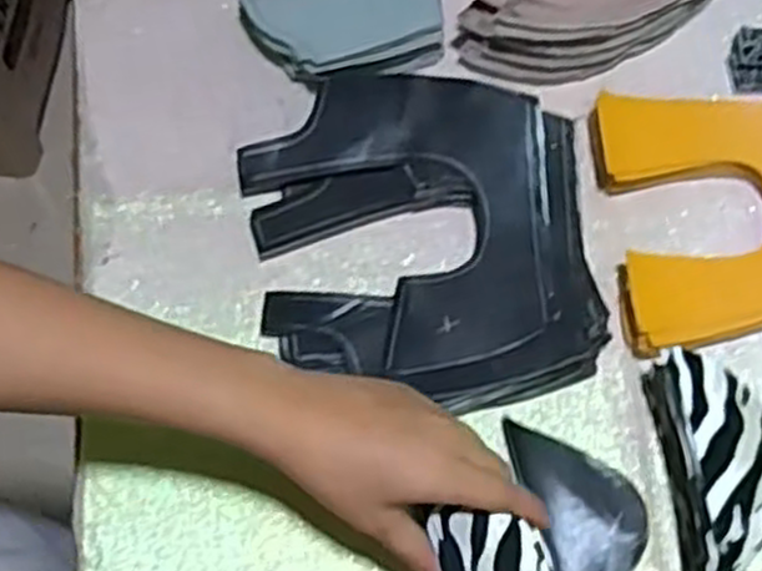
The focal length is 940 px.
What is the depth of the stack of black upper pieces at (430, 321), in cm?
55.0
